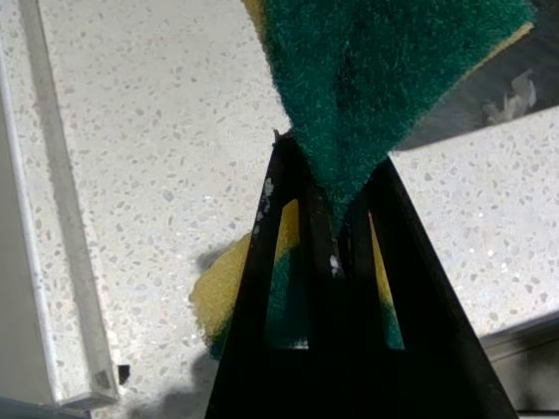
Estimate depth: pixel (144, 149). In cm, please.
about 34.0 cm

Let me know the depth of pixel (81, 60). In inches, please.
about 14.2 in

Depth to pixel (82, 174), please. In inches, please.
about 13.1 in

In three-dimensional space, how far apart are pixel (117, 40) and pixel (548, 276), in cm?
about 26.2 cm

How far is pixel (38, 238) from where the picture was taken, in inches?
about 11.1 in

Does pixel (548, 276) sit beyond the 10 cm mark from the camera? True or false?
true

